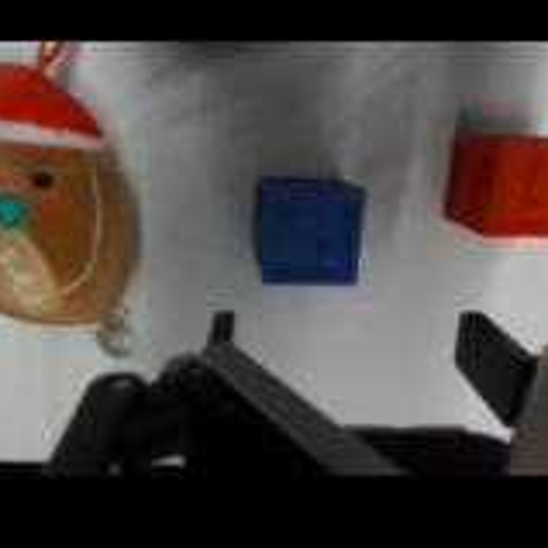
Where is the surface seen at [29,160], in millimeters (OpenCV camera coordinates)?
(-116, -54, 193)

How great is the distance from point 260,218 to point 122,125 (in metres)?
0.105

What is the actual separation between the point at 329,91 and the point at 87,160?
14.8 cm

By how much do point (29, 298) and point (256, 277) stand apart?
0.141 m

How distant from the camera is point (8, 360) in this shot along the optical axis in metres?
0.294

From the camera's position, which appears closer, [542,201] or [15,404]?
[542,201]

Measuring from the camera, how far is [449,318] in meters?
0.312

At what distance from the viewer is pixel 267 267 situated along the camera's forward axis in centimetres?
23.4

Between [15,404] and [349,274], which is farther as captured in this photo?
[15,404]

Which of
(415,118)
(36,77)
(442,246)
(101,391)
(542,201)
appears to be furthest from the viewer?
(442,246)

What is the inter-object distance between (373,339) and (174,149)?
0.637 ft

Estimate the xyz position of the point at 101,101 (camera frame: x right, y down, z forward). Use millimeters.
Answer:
(-104, -105, 247)

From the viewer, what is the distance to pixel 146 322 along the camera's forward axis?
294 millimetres

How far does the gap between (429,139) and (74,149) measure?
0.695 ft

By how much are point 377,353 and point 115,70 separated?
10.24 inches

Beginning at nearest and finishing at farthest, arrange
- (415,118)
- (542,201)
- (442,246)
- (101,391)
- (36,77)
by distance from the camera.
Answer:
(101,391) < (36,77) < (542,201) < (415,118) < (442,246)

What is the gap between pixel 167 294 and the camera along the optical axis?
0.289 metres

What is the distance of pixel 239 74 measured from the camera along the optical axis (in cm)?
24.8

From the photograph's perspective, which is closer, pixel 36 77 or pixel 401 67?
pixel 36 77

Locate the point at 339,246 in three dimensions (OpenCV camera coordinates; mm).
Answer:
(37, -16, 234)

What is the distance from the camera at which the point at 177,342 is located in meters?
0.301

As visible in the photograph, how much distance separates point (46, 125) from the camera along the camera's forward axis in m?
0.198

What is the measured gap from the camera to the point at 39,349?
11.57 inches
